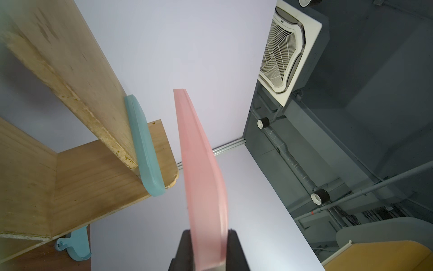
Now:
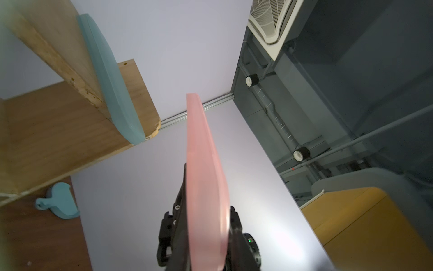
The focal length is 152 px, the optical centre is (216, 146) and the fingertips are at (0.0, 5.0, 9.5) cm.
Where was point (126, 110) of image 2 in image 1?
[153, 169]
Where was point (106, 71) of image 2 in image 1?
[141, 140]
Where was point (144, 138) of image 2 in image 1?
[164, 190]
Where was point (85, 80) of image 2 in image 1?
[127, 150]
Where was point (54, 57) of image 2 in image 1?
[110, 139]
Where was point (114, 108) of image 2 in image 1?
[144, 169]
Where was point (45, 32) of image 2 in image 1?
[107, 124]
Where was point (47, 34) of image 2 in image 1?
[109, 125]
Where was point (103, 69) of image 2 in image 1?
[139, 137]
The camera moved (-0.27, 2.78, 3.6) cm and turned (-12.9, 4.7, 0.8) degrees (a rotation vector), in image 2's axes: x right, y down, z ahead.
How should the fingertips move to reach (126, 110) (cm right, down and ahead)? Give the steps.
In image 1: (153, 169)
Lens distortion: small, but non-square pixels can throw off triangulation
Depth by eye ≈ 21.0 cm
Right of the camera ≈ -12.4 cm
Down from the camera ≈ -4.7 cm
From the fingertips = (right, down, depth) - fingertips = (-12.4, -4.7, 21.0) - (0.0, 5.0, 9.5) = (-12.4, -9.7, 11.5) cm
If I closed now, would that point be between the fingertips? no
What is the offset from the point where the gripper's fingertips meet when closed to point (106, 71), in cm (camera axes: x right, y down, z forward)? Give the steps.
In image 1: (141, 140)
Lens distortion: small, but non-square pixels can throw off triangulation
Depth by eye ≈ 20.9 cm
Right of the camera ≈ -15.2 cm
Down from the camera ≈ -9.8 cm
From the fingertips = (right, down, depth) - fingertips = (-15.2, -9.8, 20.9) - (0.0, 5.0, 9.5) = (-15.2, -14.8, 11.4) cm
If I closed now, would that point be between the fingertips? no
